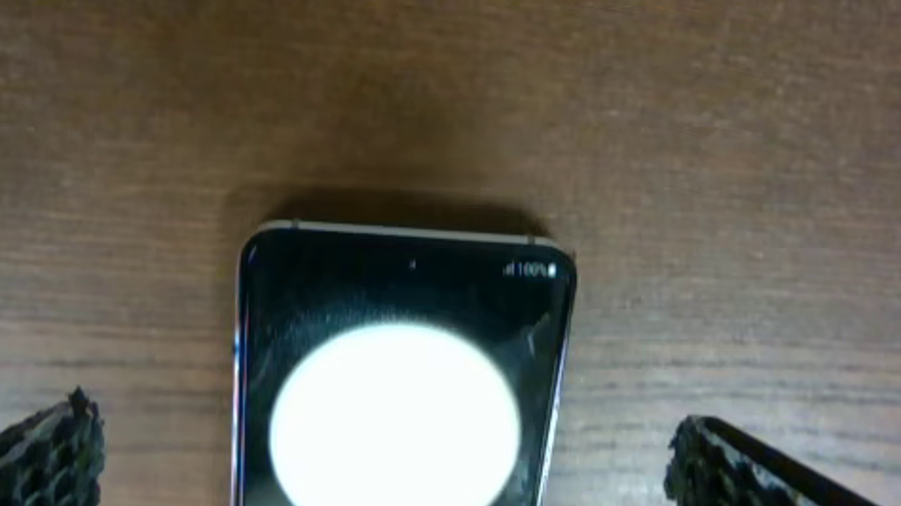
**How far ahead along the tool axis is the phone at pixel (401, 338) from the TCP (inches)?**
Around 1.5 in.

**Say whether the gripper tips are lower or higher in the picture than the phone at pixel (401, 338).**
Lower.

